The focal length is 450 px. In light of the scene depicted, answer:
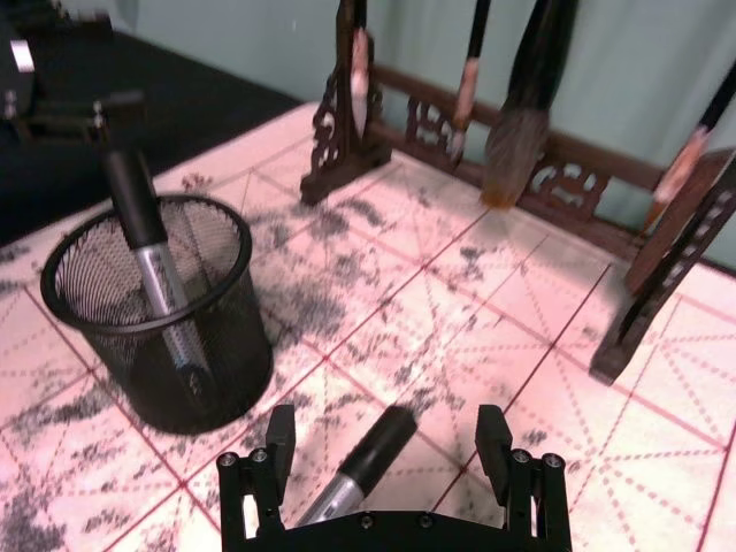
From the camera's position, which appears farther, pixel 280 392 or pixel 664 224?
pixel 280 392

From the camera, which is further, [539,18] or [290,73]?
[290,73]

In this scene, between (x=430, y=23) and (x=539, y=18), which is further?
(x=430, y=23)

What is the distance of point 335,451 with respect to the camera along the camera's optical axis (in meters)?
0.25

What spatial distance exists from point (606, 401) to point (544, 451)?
5.4 centimetres

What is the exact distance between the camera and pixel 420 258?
356mm

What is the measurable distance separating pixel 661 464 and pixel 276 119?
47.0 cm

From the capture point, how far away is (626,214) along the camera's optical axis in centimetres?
36.0

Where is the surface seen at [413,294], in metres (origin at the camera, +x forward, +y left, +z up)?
(0.328, -0.032, -0.013)

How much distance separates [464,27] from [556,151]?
183mm

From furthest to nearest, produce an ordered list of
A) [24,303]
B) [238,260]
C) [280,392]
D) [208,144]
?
[208,144]
[24,303]
[280,392]
[238,260]

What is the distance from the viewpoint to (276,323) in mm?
311

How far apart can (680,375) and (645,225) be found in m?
0.10

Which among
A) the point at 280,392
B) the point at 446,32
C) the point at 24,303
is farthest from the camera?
the point at 446,32

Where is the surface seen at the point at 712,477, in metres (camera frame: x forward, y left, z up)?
(0.236, -0.181, -0.106)

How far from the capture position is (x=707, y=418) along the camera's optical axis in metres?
0.26

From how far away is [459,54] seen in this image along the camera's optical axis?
1.316 ft

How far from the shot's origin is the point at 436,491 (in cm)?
23.2

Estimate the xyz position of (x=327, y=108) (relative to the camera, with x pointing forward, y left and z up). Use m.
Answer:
(0.360, 0.034, 0.135)

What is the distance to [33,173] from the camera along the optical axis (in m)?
0.43

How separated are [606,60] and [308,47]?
303 mm

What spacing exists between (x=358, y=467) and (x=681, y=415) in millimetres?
191

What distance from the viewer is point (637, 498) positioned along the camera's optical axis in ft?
0.75
